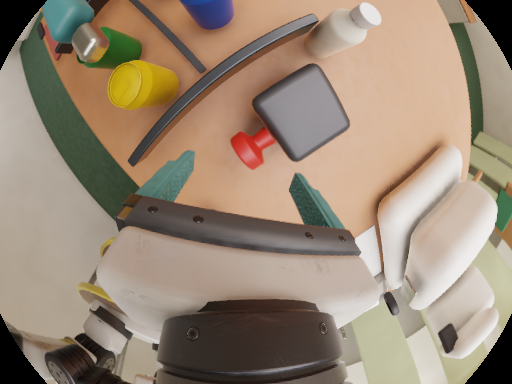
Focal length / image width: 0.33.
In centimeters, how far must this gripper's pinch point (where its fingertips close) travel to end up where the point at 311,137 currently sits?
9.0

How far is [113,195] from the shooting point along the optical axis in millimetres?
1108

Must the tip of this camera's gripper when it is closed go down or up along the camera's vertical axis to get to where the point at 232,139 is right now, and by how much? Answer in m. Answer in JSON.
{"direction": "up", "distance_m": 0.041}

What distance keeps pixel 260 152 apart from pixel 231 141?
0.04 m

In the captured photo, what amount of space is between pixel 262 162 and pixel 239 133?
46 mm

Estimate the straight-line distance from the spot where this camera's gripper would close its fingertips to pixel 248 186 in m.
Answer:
0.12

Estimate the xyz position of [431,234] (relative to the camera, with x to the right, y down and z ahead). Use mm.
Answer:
(352, 85, 204)

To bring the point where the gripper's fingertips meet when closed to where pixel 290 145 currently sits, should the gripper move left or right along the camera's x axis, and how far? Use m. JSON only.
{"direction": "right", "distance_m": 0.054}

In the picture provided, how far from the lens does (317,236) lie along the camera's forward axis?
76 millimetres

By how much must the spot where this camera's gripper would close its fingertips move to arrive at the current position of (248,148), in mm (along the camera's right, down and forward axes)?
(4, -27, 6)

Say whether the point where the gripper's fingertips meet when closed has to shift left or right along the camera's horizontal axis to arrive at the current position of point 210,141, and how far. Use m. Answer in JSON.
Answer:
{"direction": "left", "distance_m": 0.060}

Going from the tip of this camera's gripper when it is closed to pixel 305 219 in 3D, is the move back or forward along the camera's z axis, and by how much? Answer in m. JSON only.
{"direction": "back", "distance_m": 0.040}

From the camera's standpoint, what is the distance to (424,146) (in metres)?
0.27

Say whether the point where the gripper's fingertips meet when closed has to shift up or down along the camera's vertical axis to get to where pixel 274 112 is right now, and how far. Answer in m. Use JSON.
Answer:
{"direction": "up", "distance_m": 0.066}

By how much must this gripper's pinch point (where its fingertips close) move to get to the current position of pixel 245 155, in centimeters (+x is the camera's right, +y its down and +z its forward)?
(0.1, -1.9, 0.9)

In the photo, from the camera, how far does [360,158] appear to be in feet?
0.94

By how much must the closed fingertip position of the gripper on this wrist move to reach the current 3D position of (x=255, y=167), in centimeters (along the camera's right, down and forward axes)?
(1.2, -0.8, 2.6)

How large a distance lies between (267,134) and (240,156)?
42 mm

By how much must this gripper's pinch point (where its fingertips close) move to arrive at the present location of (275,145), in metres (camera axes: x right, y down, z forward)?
(0.044, -0.053, 0.085)

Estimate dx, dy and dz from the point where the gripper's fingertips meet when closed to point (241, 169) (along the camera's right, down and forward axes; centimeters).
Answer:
(-1.2, -1.5, 10.3)
